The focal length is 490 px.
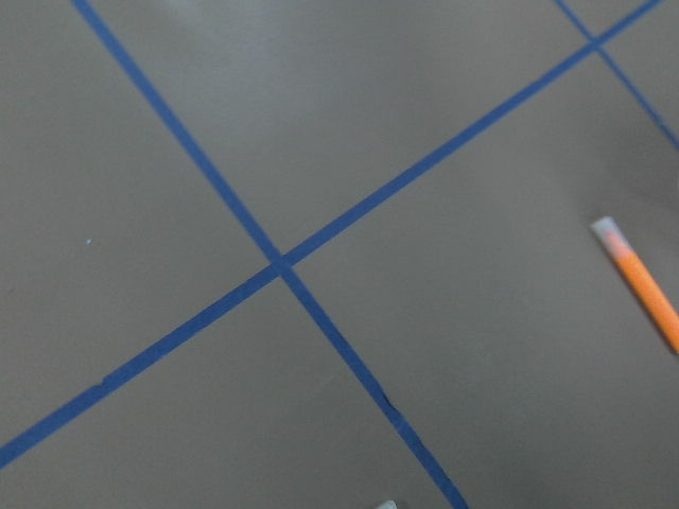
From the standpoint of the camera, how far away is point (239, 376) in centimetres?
32.0

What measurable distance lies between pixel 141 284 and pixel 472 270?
0.243m

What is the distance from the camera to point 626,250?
16.53 inches

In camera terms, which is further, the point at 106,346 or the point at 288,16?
the point at 288,16

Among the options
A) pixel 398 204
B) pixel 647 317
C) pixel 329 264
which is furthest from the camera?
pixel 647 317

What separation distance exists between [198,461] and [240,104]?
25.0cm

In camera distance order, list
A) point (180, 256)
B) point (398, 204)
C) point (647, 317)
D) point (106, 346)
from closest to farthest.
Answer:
point (106, 346) < point (180, 256) < point (398, 204) < point (647, 317)

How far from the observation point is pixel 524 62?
1.507 ft

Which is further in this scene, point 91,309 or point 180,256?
point 180,256

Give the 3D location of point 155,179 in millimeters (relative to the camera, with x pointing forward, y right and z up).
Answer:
(337, -126, 53)

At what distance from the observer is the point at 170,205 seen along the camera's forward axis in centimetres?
33.6

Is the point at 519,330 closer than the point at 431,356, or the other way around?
the point at 431,356

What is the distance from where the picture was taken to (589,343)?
1.312 ft

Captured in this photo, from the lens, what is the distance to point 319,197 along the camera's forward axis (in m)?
0.367

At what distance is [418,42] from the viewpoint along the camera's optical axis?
0.431m

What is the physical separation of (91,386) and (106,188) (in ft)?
0.419

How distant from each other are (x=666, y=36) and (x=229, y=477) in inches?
23.87

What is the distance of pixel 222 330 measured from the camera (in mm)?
325

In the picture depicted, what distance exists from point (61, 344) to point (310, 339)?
15.4cm

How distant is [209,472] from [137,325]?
0.334ft

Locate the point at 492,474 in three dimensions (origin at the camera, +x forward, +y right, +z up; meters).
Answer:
(0.350, 0.109, -0.155)

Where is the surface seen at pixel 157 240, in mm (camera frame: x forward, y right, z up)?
(328, -121, 11)

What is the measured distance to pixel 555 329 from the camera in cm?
39.4
